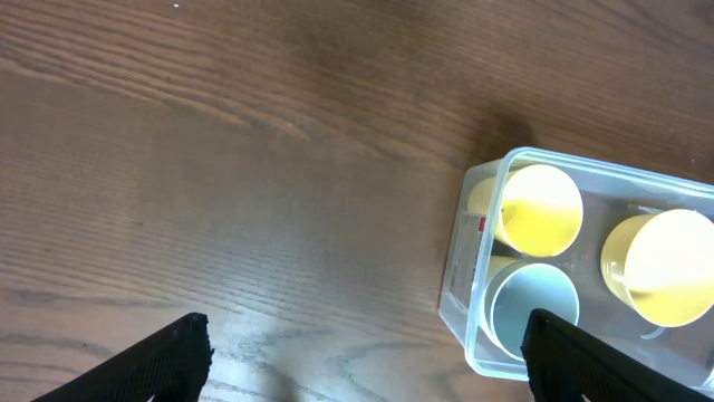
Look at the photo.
Lining my fingers up with the yellow bowl at pixel column 658, row 249 takes a sideways move of 30.7 cm right.
In the gripper's forward direction, the gap from the tips to the yellow bowl at pixel column 658, row 249 measures 23.9 cm.
